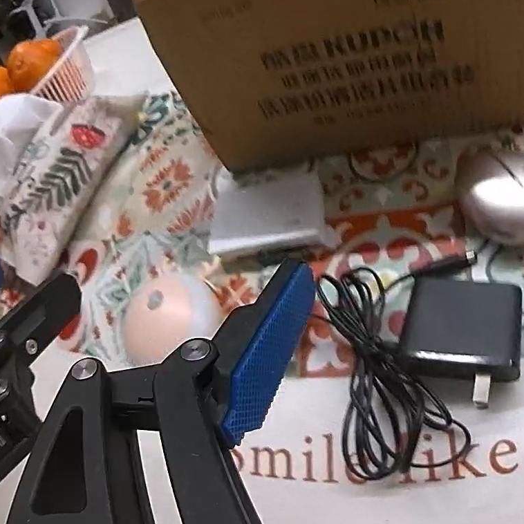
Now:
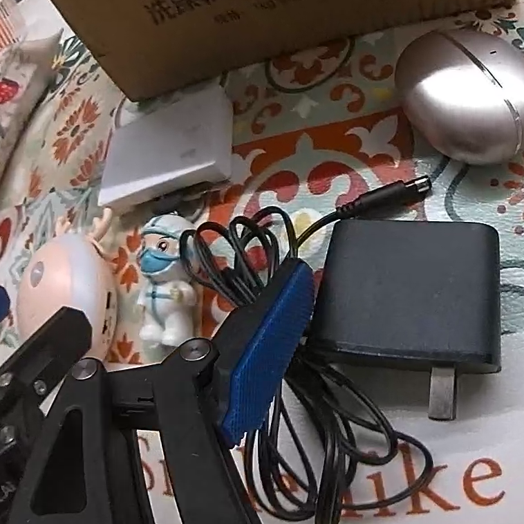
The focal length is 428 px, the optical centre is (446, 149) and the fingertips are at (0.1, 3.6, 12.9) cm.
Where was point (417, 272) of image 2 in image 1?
[469, 311]
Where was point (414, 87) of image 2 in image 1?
[469, 190]
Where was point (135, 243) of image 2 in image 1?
[238, 285]
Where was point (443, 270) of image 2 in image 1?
[483, 311]
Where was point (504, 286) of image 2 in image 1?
out of view
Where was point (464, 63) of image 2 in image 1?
[503, 174]
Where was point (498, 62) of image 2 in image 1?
out of view
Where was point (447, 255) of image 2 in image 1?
[486, 301]
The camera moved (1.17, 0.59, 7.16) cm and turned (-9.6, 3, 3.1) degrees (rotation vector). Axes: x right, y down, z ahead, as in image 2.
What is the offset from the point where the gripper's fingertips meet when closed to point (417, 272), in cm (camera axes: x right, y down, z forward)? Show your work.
Match in image 1: (469, 311)
Lens distortion: too large to triangulate
Depth ≈ 11.1 cm
Right of the camera = (x - centre x) * depth / focal length = (417 - 446) * 11.1 / 428 = -0.8 cm
Down from the camera = (y - centre y) * depth / focal length = (272 - 149) * 11.1 / 428 = 3.2 cm
From the fingertips = (right, down, depth) - fingertips = (-0.8, 3.2, 11.1) - (0.1, 3.6, 12.9) = (-0.9, -0.4, -1.8) cm
If I closed now, would that point be between the fingertips? yes
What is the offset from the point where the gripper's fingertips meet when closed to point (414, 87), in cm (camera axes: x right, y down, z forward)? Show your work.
Match in image 1: (469, 190)
Lens distortion: small
Without the rotation = (469, 190) rotated by (9.6, -3, -3.1) degrees = (447, 117)
Parallax in x = 447 - 414 = 33 px
Pixels from centre = 447 - 446 = 1 px
Depth = (focal length * move right - pixels from centre * move ahead) / parallax = (428 * 1.17 - 1 * 7.16) / 33 = (500.76 - 7.16) / 33 = 493.6 / 33 = 15.0 cm
Right of the camera = (x - centre x) * depth / focal length = (414 - 446) * 15.0 / 428 = -1.1 cm
Down from the camera = (y - centre y) * depth / focal length = (87 - 149) * 15.0 / 428 = -2.2 cm
From the fingertips = (right, down, depth) - fingertips = (-1.1, -2.2, 15.0) - (0.1, 3.6, 12.9) = (-1.2, -5.8, 2.1) cm
If I closed now, would that point be between the fingertips? no
